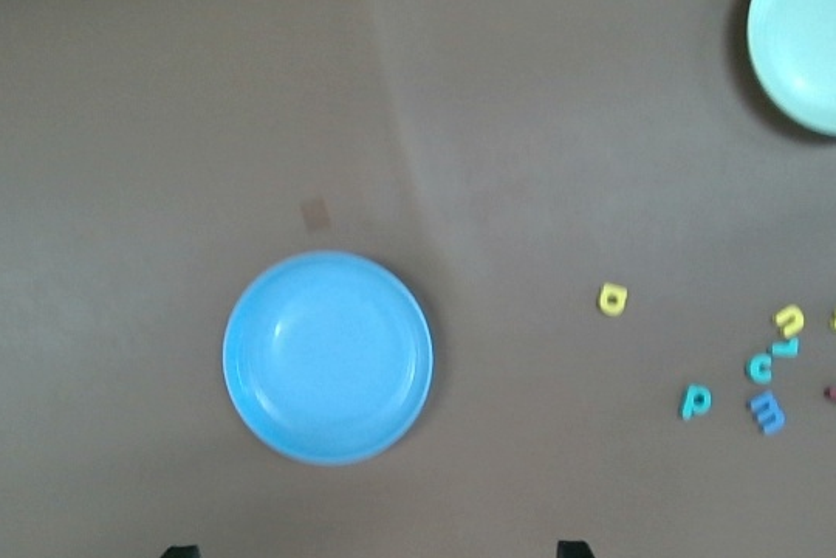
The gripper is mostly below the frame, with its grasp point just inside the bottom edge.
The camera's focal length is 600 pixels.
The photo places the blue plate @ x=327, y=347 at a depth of 58.3 centimeters.
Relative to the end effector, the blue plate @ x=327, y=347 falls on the left.
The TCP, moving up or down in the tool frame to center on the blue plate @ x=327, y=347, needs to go 0.6 centimeters up.
